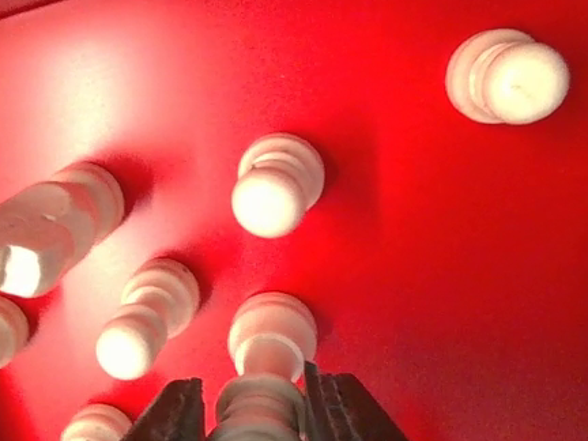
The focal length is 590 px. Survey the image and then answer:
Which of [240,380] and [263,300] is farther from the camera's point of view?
[263,300]

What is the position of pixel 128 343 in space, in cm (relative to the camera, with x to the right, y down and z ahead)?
(-2.8, 2.0, 9.6)

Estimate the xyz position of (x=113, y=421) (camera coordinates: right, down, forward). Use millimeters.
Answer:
(-40, 45, 128)

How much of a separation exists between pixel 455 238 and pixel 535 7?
0.043m

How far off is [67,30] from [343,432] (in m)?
0.086

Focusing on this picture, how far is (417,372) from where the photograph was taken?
0.399 ft

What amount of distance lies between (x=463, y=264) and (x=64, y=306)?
0.275 feet

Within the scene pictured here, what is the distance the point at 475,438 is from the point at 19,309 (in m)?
0.102

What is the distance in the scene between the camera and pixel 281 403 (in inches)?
3.65

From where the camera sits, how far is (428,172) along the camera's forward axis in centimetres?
10.9

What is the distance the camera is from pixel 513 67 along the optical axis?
0.262ft

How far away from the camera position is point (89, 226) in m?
0.099

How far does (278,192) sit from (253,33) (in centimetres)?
3.5

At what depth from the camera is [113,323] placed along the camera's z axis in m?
0.098

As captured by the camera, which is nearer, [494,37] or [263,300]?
[494,37]

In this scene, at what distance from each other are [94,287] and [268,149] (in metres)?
0.051

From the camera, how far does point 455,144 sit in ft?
0.351

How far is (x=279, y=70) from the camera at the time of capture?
10.6cm

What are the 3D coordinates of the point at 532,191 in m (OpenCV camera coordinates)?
(0.043, -0.005, 0.108)

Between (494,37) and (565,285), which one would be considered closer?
(494,37)

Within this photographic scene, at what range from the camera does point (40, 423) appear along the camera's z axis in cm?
13.6
